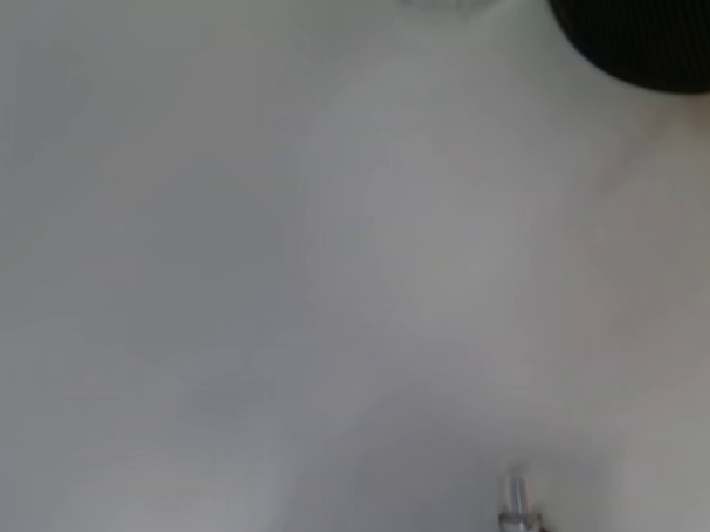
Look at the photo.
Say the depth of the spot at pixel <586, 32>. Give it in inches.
About 8.6 in.
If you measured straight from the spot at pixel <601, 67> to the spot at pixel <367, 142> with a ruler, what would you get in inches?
About 3.0 in.
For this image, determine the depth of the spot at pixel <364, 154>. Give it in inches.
About 8.6 in.
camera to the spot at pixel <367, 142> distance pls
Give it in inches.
About 8.6 in.
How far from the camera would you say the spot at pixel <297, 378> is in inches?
About 8.0 in.
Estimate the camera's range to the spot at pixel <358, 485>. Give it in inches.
About 7.7 in.
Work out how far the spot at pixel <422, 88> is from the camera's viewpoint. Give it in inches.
About 8.8 in.
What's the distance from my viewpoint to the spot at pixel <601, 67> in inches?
About 8.7 in.
